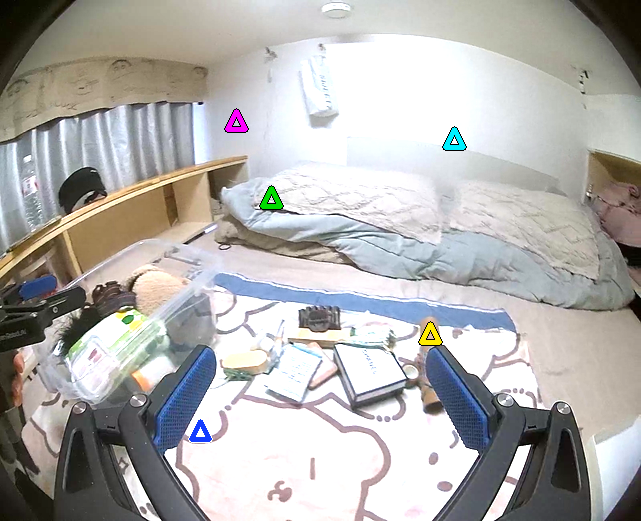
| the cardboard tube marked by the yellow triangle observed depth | 447 millimetres |
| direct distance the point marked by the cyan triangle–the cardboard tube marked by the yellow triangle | 960 millimetres |
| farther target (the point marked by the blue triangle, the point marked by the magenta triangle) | The point marked by the magenta triangle |
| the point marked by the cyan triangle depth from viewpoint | 896 millimetres |
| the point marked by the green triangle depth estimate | 850 millimetres |
